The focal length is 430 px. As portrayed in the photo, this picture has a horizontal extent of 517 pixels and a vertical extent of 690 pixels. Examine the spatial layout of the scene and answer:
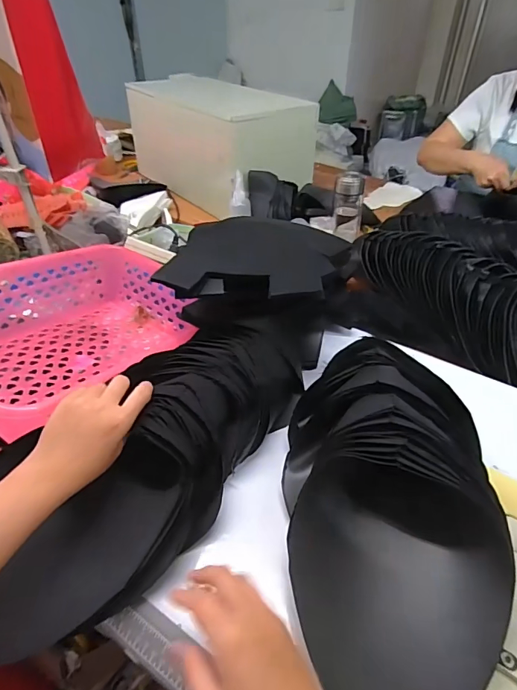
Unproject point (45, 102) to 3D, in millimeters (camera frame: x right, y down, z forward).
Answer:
(-374, -425, 746)

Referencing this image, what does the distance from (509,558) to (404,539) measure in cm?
8.4

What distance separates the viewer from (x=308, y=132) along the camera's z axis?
115.8 cm

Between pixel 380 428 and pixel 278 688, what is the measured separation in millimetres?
228

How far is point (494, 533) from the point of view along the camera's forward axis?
14.54 inches

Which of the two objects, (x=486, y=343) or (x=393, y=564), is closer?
(x=393, y=564)

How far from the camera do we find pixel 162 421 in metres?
0.442

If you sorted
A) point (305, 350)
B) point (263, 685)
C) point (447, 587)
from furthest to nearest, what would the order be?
point (305, 350)
point (447, 587)
point (263, 685)

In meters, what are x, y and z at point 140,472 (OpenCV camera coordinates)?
(-0.124, 0.133, 0.446)

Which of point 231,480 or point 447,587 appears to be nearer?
point 447,587

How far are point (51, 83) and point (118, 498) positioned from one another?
0.697m

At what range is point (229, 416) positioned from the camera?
19.83 inches

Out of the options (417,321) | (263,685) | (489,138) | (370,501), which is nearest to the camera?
(263,685)

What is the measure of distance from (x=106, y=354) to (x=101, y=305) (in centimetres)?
16.2

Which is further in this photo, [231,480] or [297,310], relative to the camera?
[297,310]

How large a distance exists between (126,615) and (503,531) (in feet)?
1.141

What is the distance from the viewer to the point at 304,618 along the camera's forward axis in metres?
0.358

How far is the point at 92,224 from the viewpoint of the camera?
1.064m

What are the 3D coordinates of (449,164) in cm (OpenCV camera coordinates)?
(57.8, -54.6, 128.6)

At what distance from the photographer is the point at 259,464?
50.6 cm

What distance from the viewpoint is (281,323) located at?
0.612 m

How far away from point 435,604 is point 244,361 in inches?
12.44

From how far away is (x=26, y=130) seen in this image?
77.7cm
